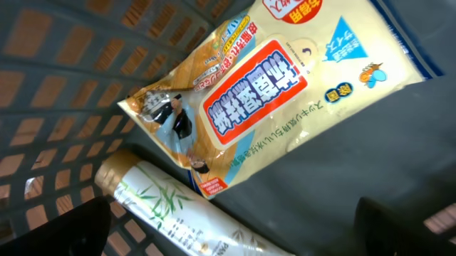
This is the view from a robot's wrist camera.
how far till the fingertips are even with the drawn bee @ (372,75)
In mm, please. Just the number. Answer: 95
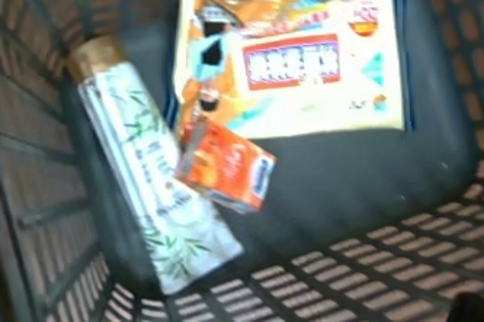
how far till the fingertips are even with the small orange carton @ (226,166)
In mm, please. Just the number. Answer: 261
